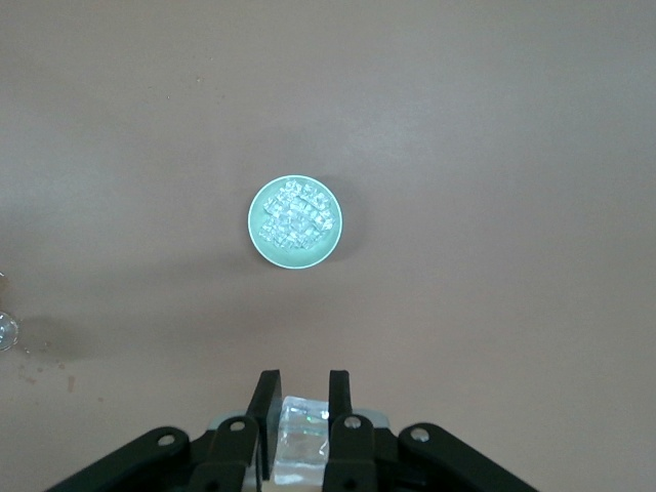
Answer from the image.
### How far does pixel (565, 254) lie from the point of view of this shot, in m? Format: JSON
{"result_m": 0.631}

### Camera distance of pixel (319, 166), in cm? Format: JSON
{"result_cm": 60.7}

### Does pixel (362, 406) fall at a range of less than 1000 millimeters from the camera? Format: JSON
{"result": true}

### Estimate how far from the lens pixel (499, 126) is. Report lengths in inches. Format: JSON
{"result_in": 23.6}

